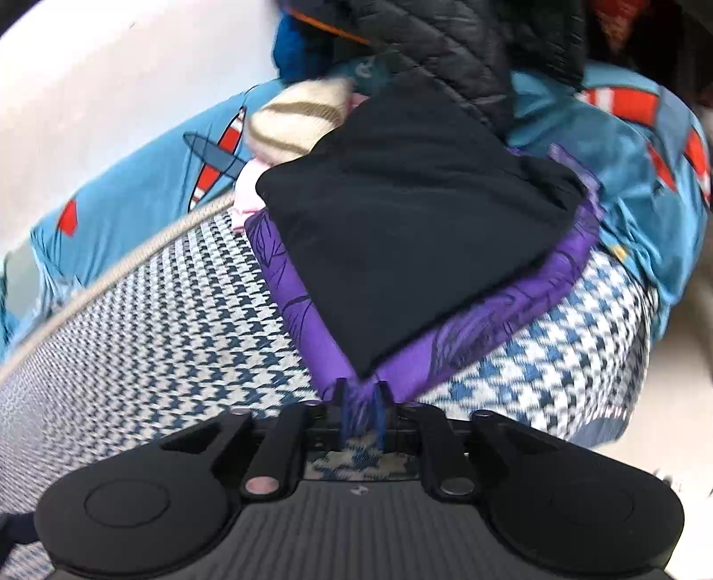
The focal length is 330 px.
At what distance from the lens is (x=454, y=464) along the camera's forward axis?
2.51 inches

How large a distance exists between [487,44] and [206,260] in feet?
1.243

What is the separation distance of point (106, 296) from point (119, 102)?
1.135 ft

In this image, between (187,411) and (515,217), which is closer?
(515,217)

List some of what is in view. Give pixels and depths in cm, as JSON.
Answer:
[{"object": "folded black garment", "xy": [410, 214], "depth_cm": 19.7}, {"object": "folded purple garment", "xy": [468, 353], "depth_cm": 16.8}, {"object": "black quilted jacket", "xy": [459, 49], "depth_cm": 19.5}]

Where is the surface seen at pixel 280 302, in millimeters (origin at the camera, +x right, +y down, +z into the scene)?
(-63, -6, 268)

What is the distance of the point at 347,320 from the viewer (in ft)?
0.610

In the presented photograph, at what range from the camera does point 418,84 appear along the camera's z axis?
0.223 meters

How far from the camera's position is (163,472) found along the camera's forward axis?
54mm

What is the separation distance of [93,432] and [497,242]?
0.389 meters

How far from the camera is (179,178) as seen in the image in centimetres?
44.6

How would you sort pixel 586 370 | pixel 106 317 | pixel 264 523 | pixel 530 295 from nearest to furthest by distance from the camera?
pixel 264 523, pixel 530 295, pixel 586 370, pixel 106 317

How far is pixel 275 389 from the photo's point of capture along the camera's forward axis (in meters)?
0.230

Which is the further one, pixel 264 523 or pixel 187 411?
pixel 187 411

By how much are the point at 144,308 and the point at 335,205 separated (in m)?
0.295

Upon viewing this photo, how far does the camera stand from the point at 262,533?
0.044m

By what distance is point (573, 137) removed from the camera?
196mm

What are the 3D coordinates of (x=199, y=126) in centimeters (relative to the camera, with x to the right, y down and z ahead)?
(-25.0, -28.9, 42.3)
